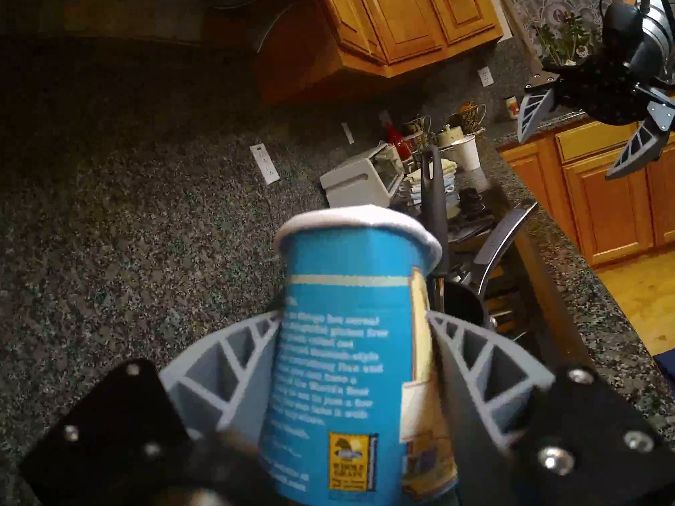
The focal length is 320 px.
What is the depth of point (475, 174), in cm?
105.6
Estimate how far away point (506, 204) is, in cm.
70.4
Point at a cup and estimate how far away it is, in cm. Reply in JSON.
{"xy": [353, 439], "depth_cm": 8.3}
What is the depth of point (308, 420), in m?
0.087
